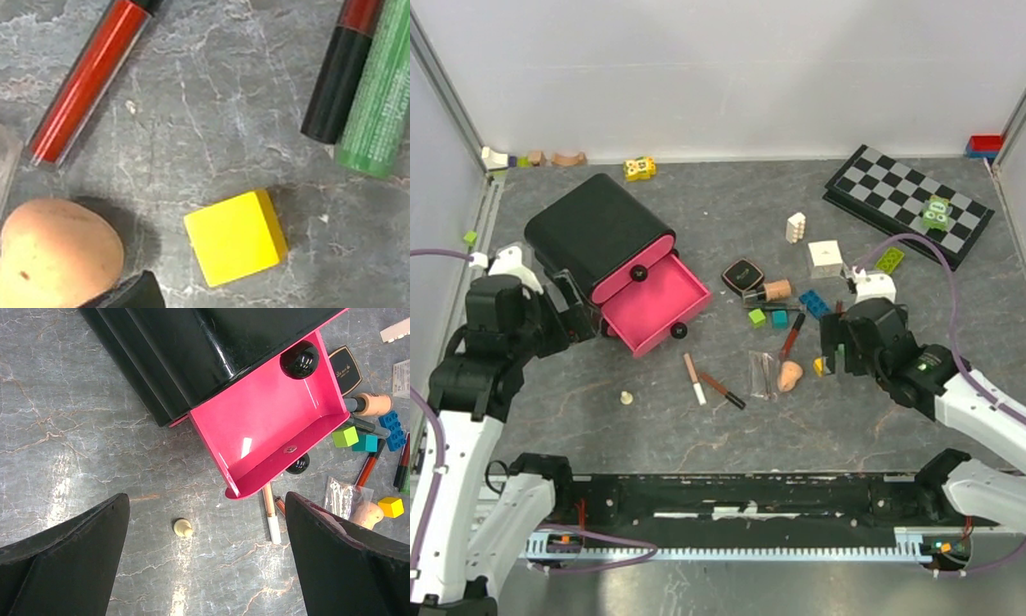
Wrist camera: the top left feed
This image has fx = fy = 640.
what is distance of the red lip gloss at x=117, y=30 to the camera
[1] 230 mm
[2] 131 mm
1
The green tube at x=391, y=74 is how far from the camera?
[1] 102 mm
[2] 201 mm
2
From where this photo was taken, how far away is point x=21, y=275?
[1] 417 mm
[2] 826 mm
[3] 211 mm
3
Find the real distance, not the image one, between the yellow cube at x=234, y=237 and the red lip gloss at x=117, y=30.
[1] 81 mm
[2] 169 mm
1
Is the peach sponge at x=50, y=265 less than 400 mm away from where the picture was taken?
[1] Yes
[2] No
1
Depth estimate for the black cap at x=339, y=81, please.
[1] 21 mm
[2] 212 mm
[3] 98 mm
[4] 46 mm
2
